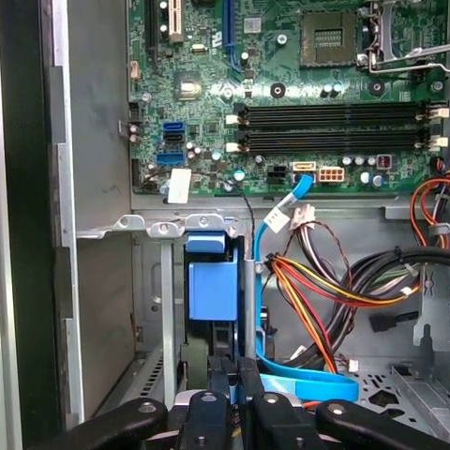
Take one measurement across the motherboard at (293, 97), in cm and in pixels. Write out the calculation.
Physical span ≈ 24.4 cm
Opposite edges: (128, 97), (444, 97)
Span in the image = 444 - 128 = 316 px
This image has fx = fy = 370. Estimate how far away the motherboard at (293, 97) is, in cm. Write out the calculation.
Depth = focal length × physical span / span in the image = 370 × 24.4 / 316 = 28.6 cm
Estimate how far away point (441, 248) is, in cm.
23.5
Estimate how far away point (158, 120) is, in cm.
30.0
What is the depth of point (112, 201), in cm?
27.8
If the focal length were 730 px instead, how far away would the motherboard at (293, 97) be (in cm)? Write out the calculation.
Depth = focal length × physical span / span in the image = 730 × 24.4 / 316 = 56.4 cm
